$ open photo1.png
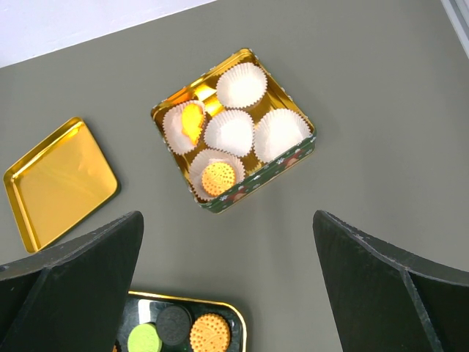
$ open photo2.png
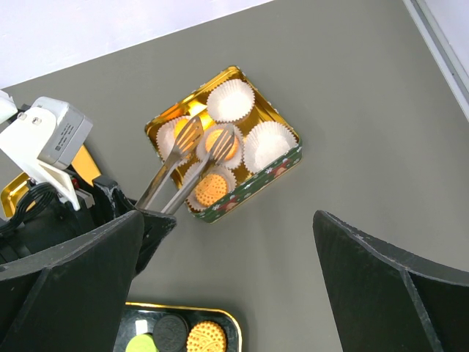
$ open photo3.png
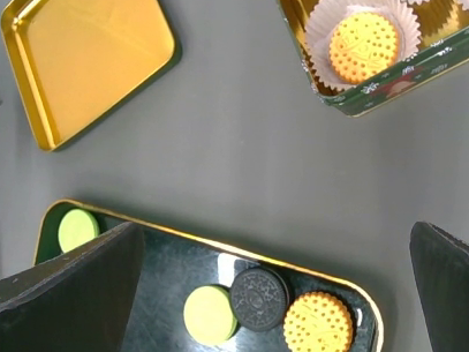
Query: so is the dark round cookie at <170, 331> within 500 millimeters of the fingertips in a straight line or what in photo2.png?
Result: yes
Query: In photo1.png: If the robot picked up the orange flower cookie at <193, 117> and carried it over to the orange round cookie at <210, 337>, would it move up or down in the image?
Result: down
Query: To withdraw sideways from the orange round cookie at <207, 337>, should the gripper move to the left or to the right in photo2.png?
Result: right
